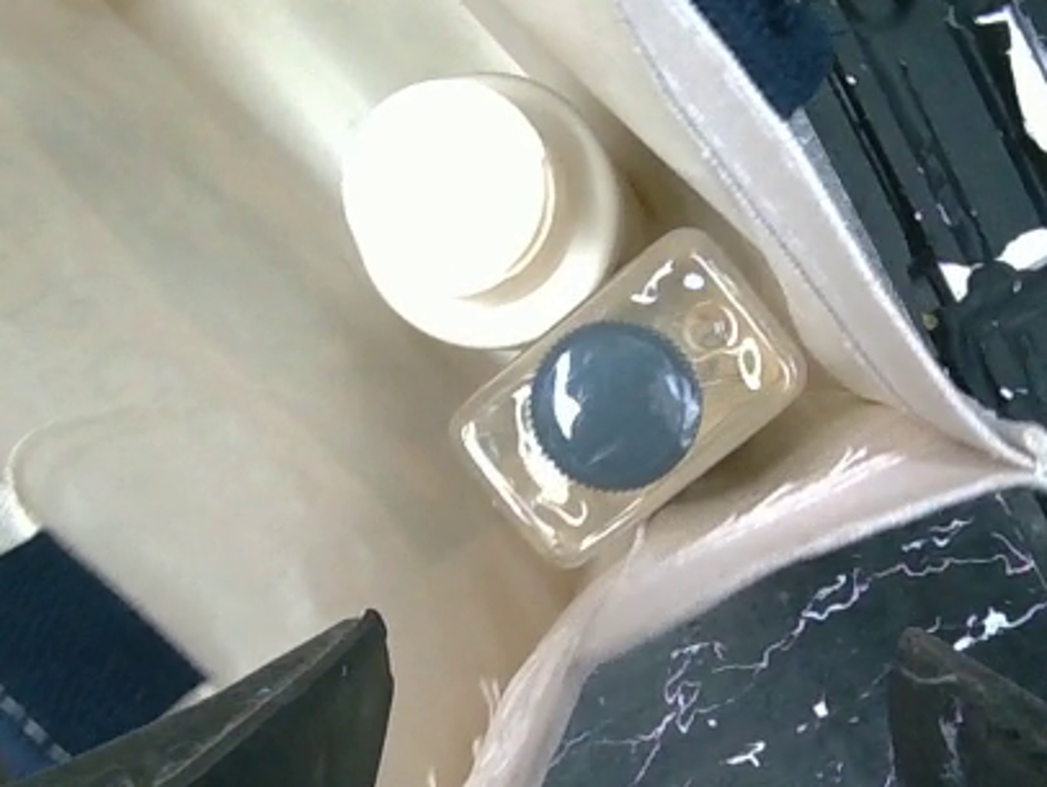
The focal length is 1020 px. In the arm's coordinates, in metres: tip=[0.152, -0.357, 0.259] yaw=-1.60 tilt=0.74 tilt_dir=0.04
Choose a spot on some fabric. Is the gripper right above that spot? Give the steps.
Fabric: at (55, 667)
Where the gripper would land: (639, 637)
Gap right in the image ≈ -0.094 m
Gap up in the image ≈ -0.006 m
Image right, in the arm's axes = (cos(yaw), sin(yaw)) = (cos(-1.60), sin(-1.60)) = (-0.029, -1.000)
Image up, in the arm's axes = (-sin(yaw), cos(yaw)) = (1.000, -0.029)
Move = gap right × image right + gap up × image up = -0.094 × (-0.029, -1.000) + (-0.006) × (1.000, -0.029) = (-0.003, 0.094) m
Target = tip + move = (0.152, -0.357) + (-0.003, 0.094) = (0.149, -0.263) m
Length of the move = √((-0.003)² + 0.094²) = 0.094 m
Lined up (within 0.02 m)? 0.094 ≥ 0.02, so no
